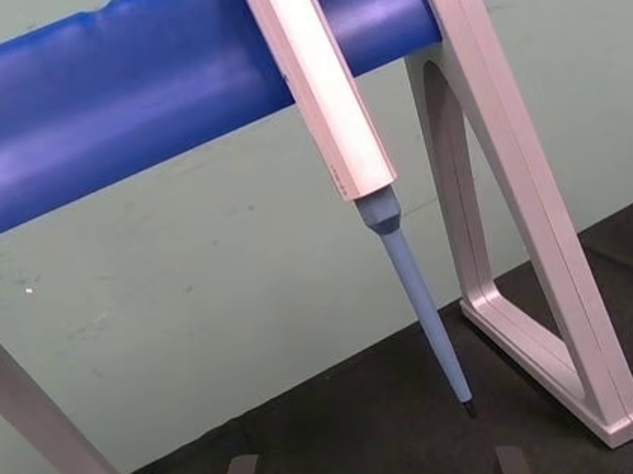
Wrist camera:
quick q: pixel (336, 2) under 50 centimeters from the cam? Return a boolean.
True

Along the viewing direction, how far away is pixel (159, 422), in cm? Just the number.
69.7

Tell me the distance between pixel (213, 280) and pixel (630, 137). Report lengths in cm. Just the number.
55.6

